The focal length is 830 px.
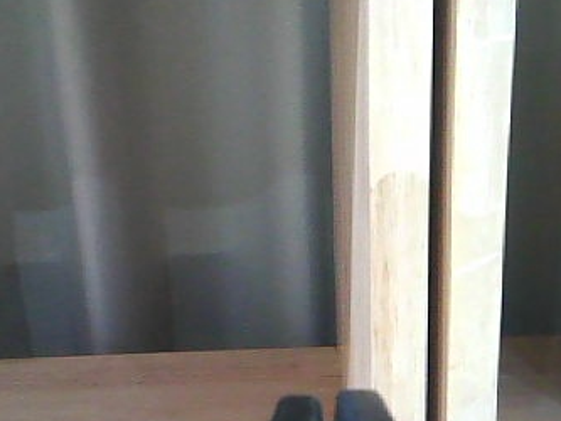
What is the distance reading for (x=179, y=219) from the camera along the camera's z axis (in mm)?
644

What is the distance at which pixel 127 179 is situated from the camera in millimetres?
635

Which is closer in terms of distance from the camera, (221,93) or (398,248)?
(398,248)

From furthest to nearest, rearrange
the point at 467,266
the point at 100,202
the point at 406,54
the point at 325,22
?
the point at 100,202
the point at 325,22
the point at 467,266
the point at 406,54

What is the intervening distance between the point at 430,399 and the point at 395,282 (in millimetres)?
51

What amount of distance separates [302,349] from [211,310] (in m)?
0.091

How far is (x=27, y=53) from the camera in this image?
0.605 m

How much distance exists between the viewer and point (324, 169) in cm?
62.2

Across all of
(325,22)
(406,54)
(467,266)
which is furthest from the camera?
(325,22)

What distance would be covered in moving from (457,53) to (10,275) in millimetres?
499

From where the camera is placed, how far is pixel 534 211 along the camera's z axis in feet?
2.010

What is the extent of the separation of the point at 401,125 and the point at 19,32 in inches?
17.06

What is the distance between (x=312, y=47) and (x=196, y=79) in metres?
0.087

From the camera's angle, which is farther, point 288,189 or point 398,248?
point 288,189

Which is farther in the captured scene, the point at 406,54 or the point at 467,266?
the point at 467,266

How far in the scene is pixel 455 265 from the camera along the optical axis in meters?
0.255

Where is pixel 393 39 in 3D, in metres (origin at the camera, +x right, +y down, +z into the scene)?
(0.031, -0.047, 0.232)

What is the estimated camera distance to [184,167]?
2.072 ft

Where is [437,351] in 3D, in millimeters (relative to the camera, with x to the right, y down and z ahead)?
(51, 46, 269)

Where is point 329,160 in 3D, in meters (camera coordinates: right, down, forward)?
(0.036, -0.037, 0.616)

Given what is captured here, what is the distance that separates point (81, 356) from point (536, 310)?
34.3 centimetres

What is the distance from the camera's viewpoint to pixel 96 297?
65.4cm

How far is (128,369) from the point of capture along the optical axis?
1.894ft
